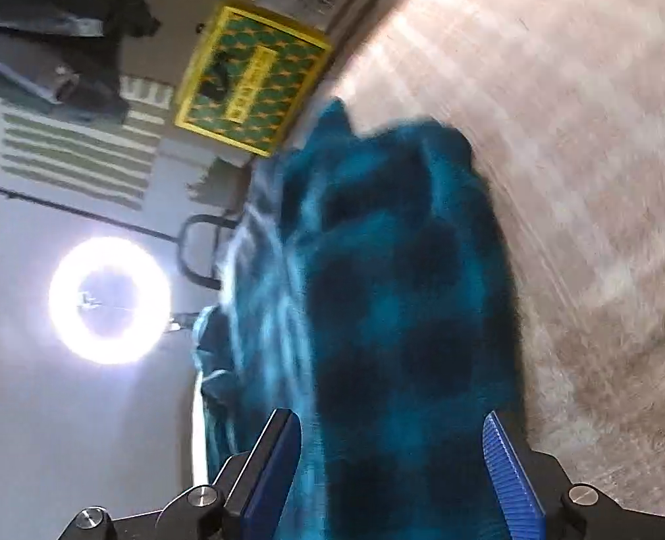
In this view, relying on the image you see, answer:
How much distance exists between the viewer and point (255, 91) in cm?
91.8

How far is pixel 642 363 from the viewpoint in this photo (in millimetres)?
103

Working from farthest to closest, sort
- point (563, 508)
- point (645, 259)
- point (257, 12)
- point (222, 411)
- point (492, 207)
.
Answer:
1. point (257, 12)
2. point (222, 411)
3. point (492, 207)
4. point (645, 259)
5. point (563, 508)

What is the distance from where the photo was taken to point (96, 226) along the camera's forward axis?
1293 millimetres

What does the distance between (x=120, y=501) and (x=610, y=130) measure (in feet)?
9.81

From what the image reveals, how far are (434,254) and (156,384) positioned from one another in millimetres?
2984

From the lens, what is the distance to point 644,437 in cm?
9.4

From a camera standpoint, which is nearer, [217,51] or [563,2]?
[563,2]

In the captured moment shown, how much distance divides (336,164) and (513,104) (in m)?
0.11

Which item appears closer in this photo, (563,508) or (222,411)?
(563,508)

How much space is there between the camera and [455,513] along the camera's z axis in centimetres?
13.5

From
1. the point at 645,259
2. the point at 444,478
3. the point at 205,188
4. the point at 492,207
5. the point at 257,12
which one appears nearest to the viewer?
the point at 645,259

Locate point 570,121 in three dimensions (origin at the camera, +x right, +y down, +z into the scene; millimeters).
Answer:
(107, -73, 156)

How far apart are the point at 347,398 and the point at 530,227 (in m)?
0.11

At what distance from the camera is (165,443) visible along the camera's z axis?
2.56 meters

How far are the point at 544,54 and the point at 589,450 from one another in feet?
0.66

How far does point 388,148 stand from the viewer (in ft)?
0.71

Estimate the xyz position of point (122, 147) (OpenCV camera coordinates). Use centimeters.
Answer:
(-62.4, -36.7, 104.5)

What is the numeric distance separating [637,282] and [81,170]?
1350mm

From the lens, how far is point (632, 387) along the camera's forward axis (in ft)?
0.34

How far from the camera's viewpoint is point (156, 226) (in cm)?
131.6

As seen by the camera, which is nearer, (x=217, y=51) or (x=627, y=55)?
(x=627, y=55)

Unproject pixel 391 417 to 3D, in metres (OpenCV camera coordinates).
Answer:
(0.025, 0.063, 0.166)
